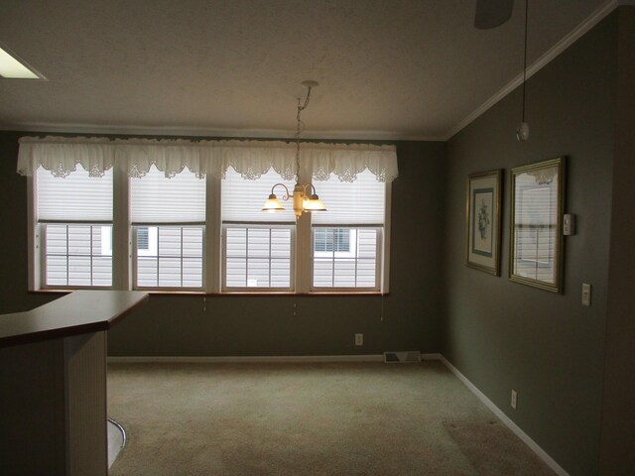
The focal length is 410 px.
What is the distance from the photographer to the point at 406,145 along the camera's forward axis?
440 centimetres

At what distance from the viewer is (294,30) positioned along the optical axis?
2.14m

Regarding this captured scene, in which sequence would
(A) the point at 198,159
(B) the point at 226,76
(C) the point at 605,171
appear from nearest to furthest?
(C) the point at 605,171 → (B) the point at 226,76 → (A) the point at 198,159

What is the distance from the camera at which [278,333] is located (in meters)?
4.38

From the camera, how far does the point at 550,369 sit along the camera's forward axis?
2.53 m

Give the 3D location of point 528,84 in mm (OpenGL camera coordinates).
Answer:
(1420, 1032, -2775)

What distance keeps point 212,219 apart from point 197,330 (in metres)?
1.18

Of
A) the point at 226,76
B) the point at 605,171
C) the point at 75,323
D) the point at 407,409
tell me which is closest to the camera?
the point at 75,323

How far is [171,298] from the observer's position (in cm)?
429

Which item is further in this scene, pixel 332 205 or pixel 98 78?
pixel 332 205

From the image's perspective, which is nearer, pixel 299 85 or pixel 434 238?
pixel 299 85

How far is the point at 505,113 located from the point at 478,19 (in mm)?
2095

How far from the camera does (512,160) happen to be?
9.88 ft

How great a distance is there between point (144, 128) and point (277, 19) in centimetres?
264

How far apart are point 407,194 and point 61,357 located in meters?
3.51

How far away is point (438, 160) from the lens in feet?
14.5

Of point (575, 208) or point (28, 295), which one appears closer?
point (575, 208)

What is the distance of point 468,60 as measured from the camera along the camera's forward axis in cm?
252

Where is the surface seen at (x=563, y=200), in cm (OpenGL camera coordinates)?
(142, 22, -239)

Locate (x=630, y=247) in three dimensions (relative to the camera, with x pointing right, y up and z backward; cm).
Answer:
(155, -5, -204)

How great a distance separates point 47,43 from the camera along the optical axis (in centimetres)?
232

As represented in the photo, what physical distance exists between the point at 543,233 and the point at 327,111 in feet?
6.42

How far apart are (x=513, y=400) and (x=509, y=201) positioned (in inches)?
56.6
